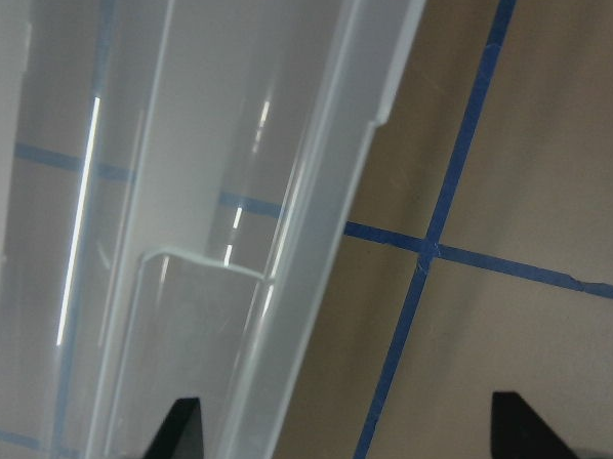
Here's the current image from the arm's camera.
From this vantage point, how far off is the point at x=65, y=108, in millimetres?
316 mm
Work out whether the point at x=559, y=83 or the point at x=193, y=333 is the more distant one.
The point at x=193, y=333
Would you say the point at x=186, y=376 is behind the point at x=463, y=19, depth-wise, from the camera's view? Reply YES or NO.
YES
Guess how far the point at x=463, y=291 is from the lens. In millimetres, please.
339 mm
